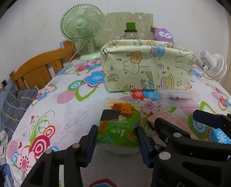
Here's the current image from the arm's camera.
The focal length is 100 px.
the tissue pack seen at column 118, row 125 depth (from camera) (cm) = 10.5
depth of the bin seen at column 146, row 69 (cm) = 17.0
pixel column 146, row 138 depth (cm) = 8.3
